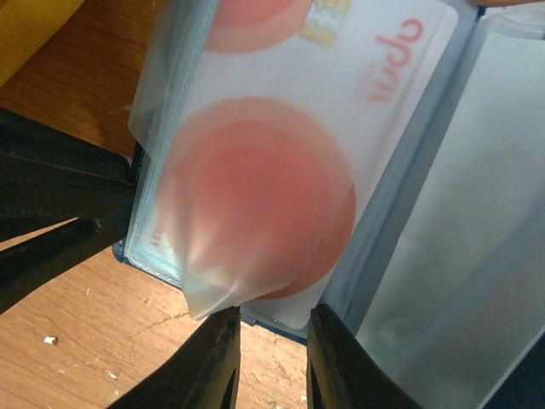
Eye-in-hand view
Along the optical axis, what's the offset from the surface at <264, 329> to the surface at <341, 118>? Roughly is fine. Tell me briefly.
About -3 centimeters.
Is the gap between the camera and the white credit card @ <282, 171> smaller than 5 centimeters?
No
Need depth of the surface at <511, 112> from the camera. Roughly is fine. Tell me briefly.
I'd estimate 8 centimeters.
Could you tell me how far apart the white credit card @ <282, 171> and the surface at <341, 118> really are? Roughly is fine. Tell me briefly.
That's roughly 2 centimeters.
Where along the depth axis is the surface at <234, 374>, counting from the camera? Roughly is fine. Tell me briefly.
9 centimeters or so.
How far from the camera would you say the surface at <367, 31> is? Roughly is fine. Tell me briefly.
Depth: 7 centimeters.
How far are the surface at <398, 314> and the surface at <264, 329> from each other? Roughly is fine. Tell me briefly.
4 centimeters
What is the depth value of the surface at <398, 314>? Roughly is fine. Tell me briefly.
Looks like 9 centimeters.
